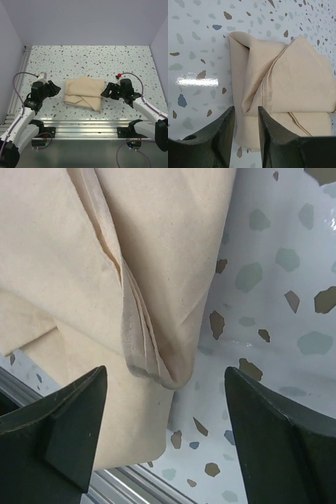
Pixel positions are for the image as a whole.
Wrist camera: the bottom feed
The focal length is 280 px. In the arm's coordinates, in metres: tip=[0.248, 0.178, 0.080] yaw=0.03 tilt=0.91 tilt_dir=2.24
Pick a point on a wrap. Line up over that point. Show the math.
Wrap: at (29, 252)
Spot straight below the gripper: (183, 366)
Gap right in the picture: about -0.120 m
Gap up in the picture: about 0.072 m
Picture right, in the arm's axes = (cos(yaw), sin(yaw)) = (cos(0.03), sin(0.03)) = (1.000, 0.030)
Picture up, in the arm's axes = (-sin(yaw), cos(yaw)) = (-0.030, 1.000)
Move = gap right * picture right + gap up * picture up = -0.120 * (1.000, 0.030) + 0.072 * (-0.030, 1.000) = (-0.122, 0.068) m
Goal = tip + move = (0.248, 0.178) + (-0.122, 0.068) = (0.126, 0.246) m
Length of the move = sqrt((-0.122)^2 + 0.068^2) = 0.140 m
Lined up already (within 0.02 m)? 0.140 >= 0.02, so no
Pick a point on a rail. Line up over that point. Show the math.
Rail: at (127, 486)
Spot straight below the gripper: (183, 366)
Gap right in the picture: about -0.112 m
Gap up in the picture: about -0.174 m
Picture right, in the arm's axes = (cos(yaw), sin(yaw)) = (cos(0.03), sin(0.03)) = (1.000, 0.030)
Picture up, in the arm's axes = (-sin(yaw), cos(yaw)) = (-0.030, 1.000)
Move = gap right * picture right + gap up * picture up = -0.112 * (1.000, 0.030) + (-0.174) * (-0.030, 1.000) = (-0.107, -0.177) m
Goal = tip + move = (0.248, 0.178) + (-0.107, -0.177) = (0.141, 0.001) m
Length of the move = sqrt((-0.107)^2 + (-0.177)^2) = 0.207 m
Lined up already (within 0.02 m)? 0.207 >= 0.02, so no
